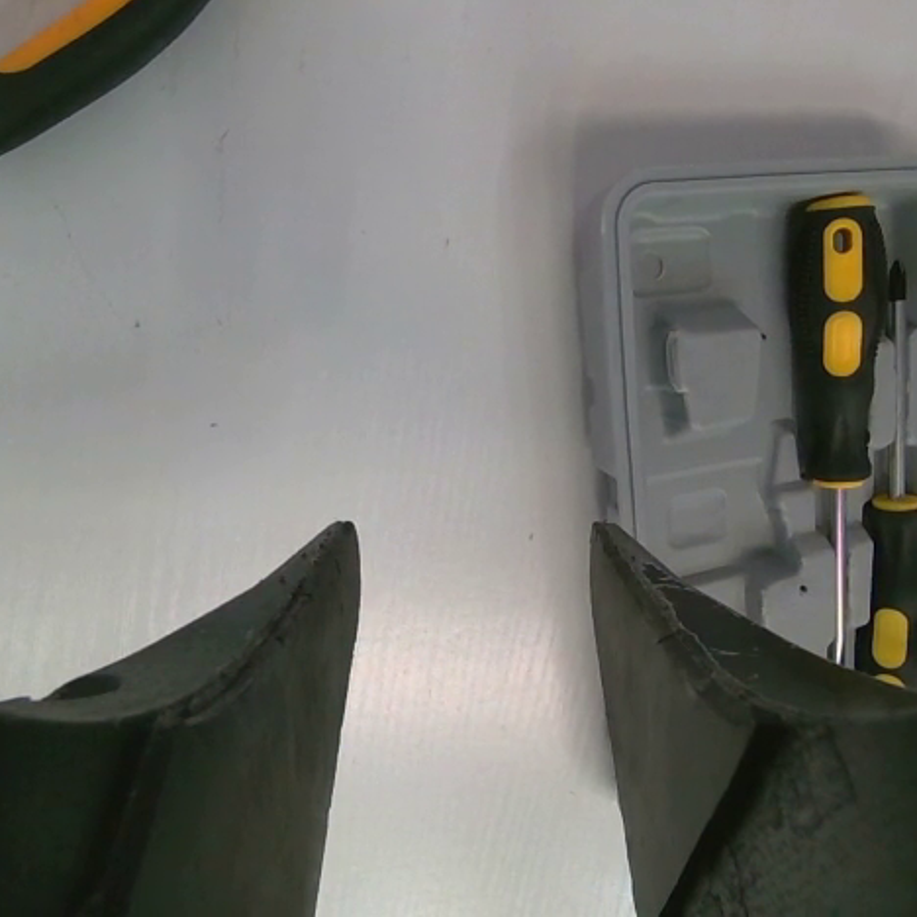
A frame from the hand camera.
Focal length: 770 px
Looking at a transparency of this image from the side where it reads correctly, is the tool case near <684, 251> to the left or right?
right
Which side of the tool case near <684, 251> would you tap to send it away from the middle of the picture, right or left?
left
